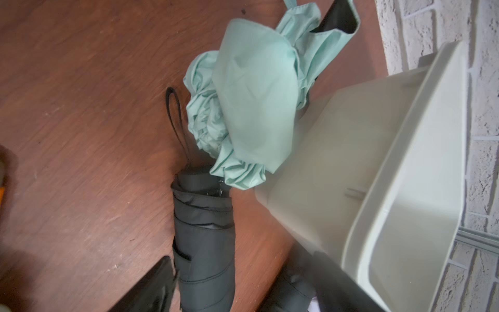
What's the forward offset of the rumpled mint-green umbrella at (248, 108) from the fingertips along the tool axis in centimetres? 6.1
how far should the hand go to the side and up or down to be in front of the rumpled mint-green umbrella at (248, 108)
Report lengths in centimetres. Use signs: + is right and up. (0.2, 6.4)
